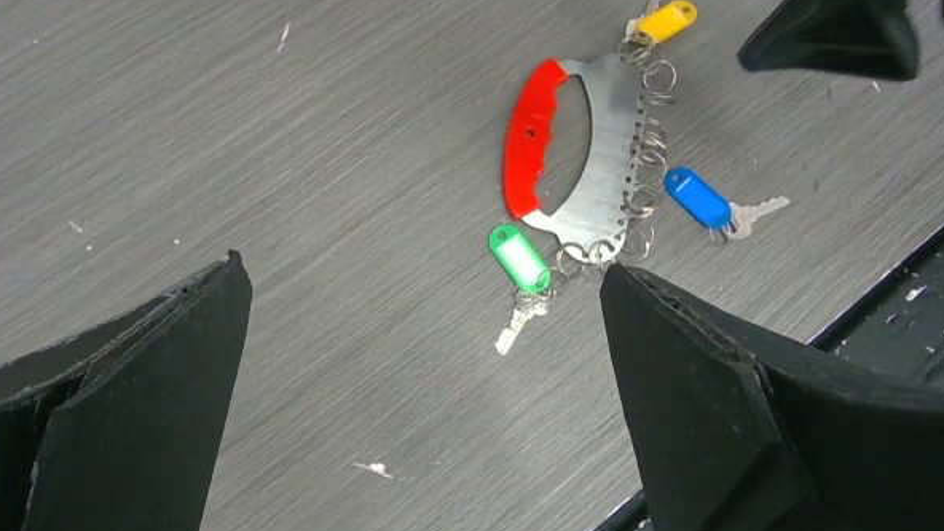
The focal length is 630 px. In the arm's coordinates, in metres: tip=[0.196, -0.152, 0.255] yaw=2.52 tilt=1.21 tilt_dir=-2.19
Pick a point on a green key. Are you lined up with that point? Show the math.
Green key: at (517, 259)
Going straight down, the gripper lands at: (432, 358)
Offset right in the image ≈ 0.053 m
Offset up in the image ≈ 0.060 m
Image right, in the arm's axes = (cos(yaw), sin(yaw)) = (cos(2.52), sin(2.52)) = (-0.813, 0.582)
Image up, in the arm's axes = (-sin(yaw), cos(yaw)) = (-0.582, -0.813)
Move = offset right × image right + offset up × image up = 0.053 × (-0.813, 0.582) + 0.060 × (-0.582, -0.813) = (-0.078, -0.018) m
Goal = tip + move = (0.196, -0.152) + (-0.078, -0.018) = (0.118, -0.170) m
Distance to move = √((-0.078)² + (-0.018)²) = 0.080 m
Lined up (within 0.02 m)? 0.080 ≥ 0.02, so no
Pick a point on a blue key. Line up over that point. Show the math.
Blue key: at (697, 201)
Going straight down, the gripper lands at: (432, 358)
Offset right in the image ≈ 0.173 m
Offset up in the image ≈ 0.099 m
Image right, in the arm's axes = (cos(yaw), sin(yaw)) = (cos(2.52), sin(2.52)) = (-0.813, 0.582)
Image up, in the arm's axes = (-sin(yaw), cos(yaw)) = (-0.582, -0.813)
Move = offset right × image right + offset up × image up = 0.173 × (-0.813, 0.582) + 0.099 × (-0.582, -0.813) = (-0.198, 0.020) m
Goal = tip + move = (0.196, -0.152) + (-0.198, 0.020) = (-0.002, -0.132) m
Distance to move = √((-0.198)² + 0.020²) = 0.199 m
Lined up already (within 0.02 m)? 0.199 ≥ 0.02, so no
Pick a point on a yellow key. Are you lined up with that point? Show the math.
Yellow key: at (667, 23)
Going straight down, the gripper lands at: (432, 358)
Offset right in the image ≈ 0.166 m
Offset up in the image ≈ 0.231 m
Image right, in the arm's axes = (cos(yaw), sin(yaw)) = (cos(2.52), sin(2.52)) = (-0.813, 0.582)
Image up, in the arm's axes = (-sin(yaw), cos(yaw)) = (-0.582, -0.813)
Move = offset right × image right + offset up × image up = 0.166 × (-0.813, 0.582) + 0.231 × (-0.582, -0.813) = (-0.269, -0.091) m
Goal = tip + move = (0.196, -0.152) + (-0.269, -0.091) = (-0.073, -0.243) m
Distance to move = √((-0.269)² + (-0.091)²) = 0.284 m
Lined up (within 0.02 m)? 0.284 ≥ 0.02, so no
